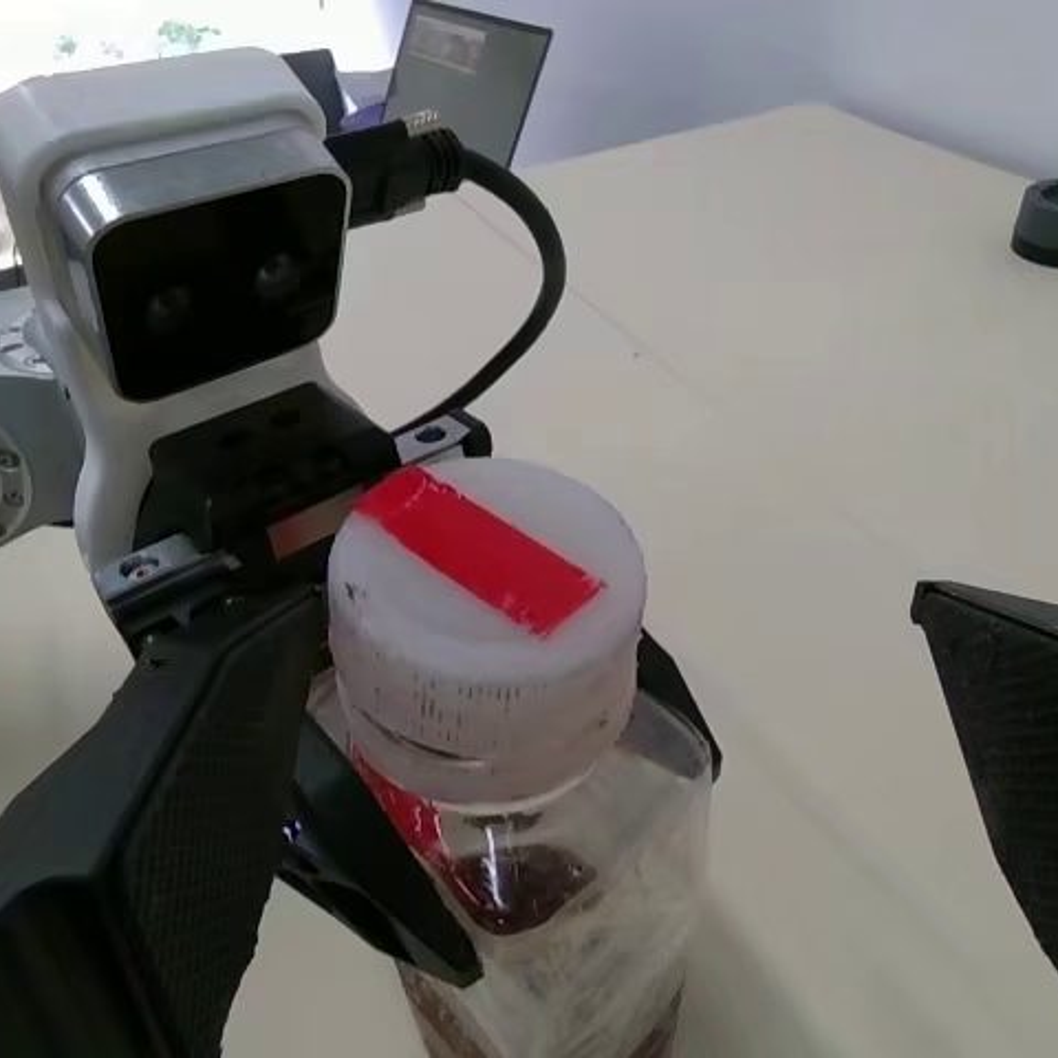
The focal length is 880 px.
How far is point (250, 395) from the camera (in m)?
0.164
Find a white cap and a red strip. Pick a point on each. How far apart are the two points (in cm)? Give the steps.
White cap: pixel (486, 684), depth ≈ 9.4 cm
Red strip: pixel (441, 527), depth ≈ 10.9 cm
Difference across the image ≈ 1.8 cm
Depth difference = 10.9 − 9.4 = 1.5 cm
Total distance = √(difference across the image² + depth difference²) = √(1.8² + 1.5²) = 2.3 cm
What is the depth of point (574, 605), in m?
0.099
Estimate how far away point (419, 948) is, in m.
0.124
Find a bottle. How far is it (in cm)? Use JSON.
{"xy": [543, 787], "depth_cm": 10.7}
